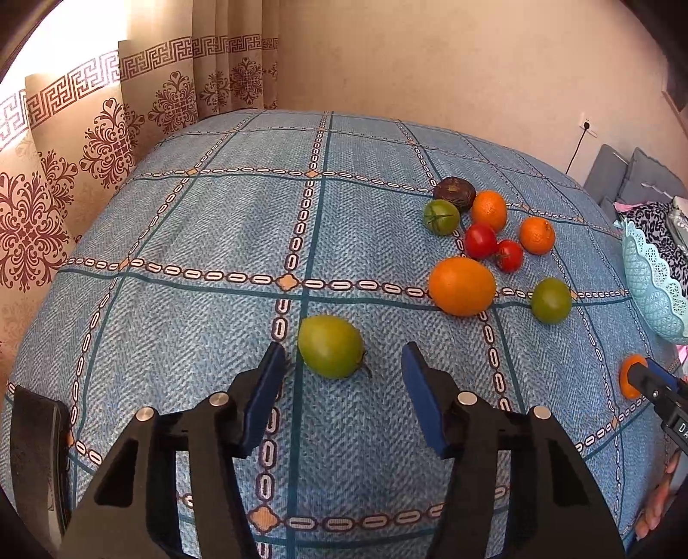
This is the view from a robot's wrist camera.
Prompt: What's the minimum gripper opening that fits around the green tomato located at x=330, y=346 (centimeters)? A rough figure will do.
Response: 3 cm.

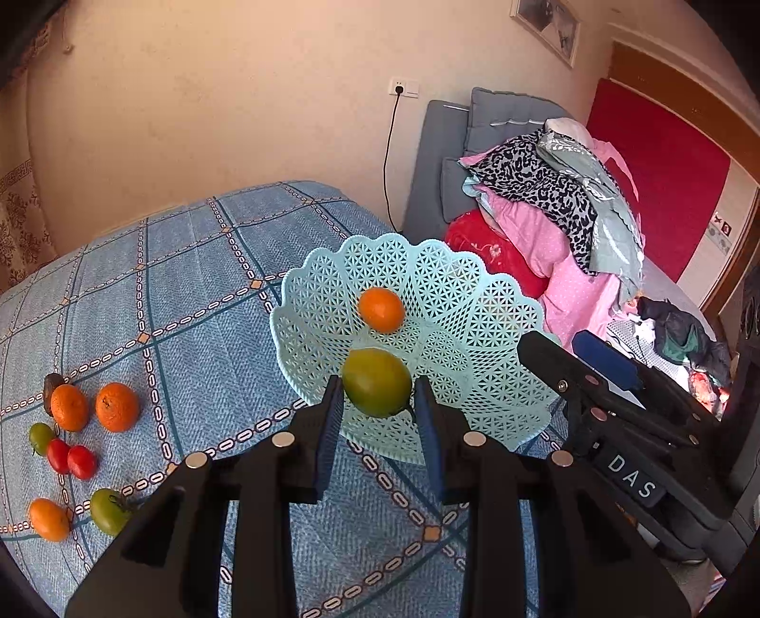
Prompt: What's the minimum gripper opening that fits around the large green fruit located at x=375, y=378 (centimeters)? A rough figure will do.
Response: 3 cm.

